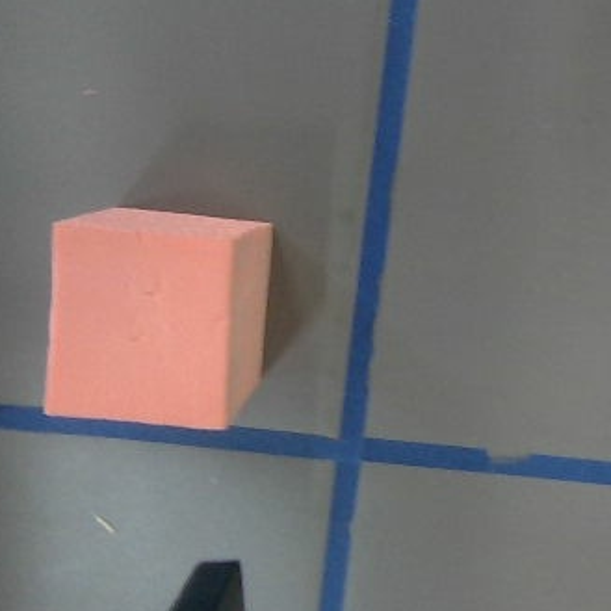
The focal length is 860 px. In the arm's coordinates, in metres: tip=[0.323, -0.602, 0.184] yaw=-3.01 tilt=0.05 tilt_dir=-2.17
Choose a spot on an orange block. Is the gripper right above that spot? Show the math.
Orange block: at (158, 312)
Spot straight below the gripper: (456, 381)
Gap right in the image ≈ -0.095 m
Gap up in the image ≈ 0.037 m
Image right, in the arm's axes = (cos(yaw), sin(yaw)) = (cos(-3.01), sin(-3.01)) = (-0.991, -0.131)
Image up, in the arm's axes = (-sin(yaw), cos(yaw)) = (0.131, -0.991)
Move = gap right * image right + gap up * image up = -0.095 * (-0.991, -0.131) + 0.037 * (0.131, -0.991) = (0.099, -0.024) m
Target = tip + move = (0.323, -0.602) + (0.099, -0.024) = (0.422, -0.626) m
Length of the move = sqrt(0.099^2 + (-0.024)^2) = 0.102 m
Lined up (within 0.02 m)? 0.102 >= 0.02, so no
